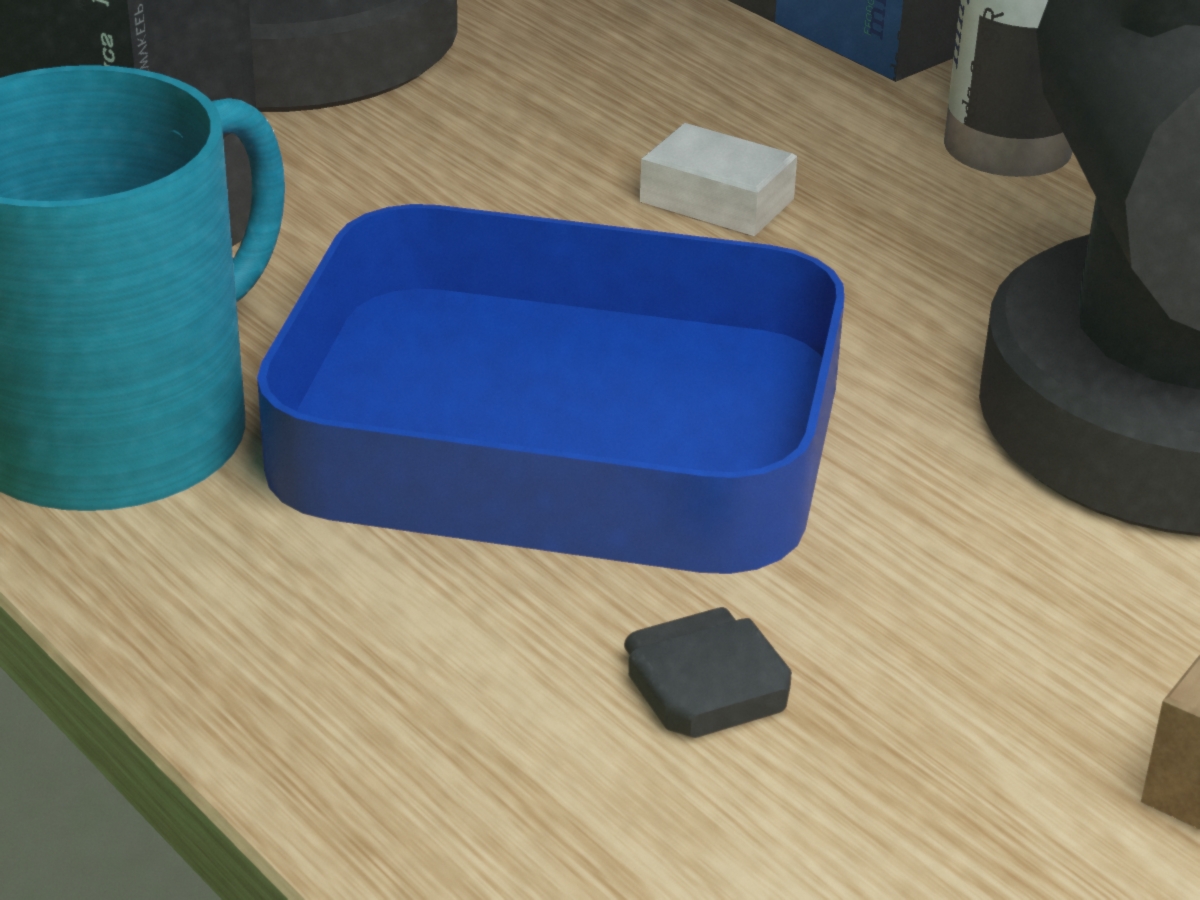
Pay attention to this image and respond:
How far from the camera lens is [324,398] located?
0.697m

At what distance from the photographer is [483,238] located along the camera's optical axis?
73.5 cm

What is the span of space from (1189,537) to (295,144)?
35.3cm

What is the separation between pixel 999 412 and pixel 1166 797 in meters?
0.153

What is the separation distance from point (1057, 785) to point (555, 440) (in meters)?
0.187

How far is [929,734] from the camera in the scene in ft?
1.925

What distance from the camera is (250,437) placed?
68.5cm

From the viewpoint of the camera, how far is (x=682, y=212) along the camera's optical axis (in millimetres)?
795

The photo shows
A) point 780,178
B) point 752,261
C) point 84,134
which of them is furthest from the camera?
point 780,178

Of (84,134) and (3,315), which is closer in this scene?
(3,315)

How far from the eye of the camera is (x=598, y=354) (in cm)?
72.0

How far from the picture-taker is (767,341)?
28.67 inches

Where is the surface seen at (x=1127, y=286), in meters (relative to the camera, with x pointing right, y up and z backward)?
(0.147, 0.046, -0.650)

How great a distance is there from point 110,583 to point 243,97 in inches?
7.63

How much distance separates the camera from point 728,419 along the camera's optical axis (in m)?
0.693

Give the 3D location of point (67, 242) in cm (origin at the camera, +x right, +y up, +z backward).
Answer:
(-13.8, 5.4, -60.5)

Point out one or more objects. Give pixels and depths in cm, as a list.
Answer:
- mug (123, 283): 61.6 cm
- plug (707, 672): 58.9 cm

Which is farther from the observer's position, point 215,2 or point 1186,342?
point 215,2
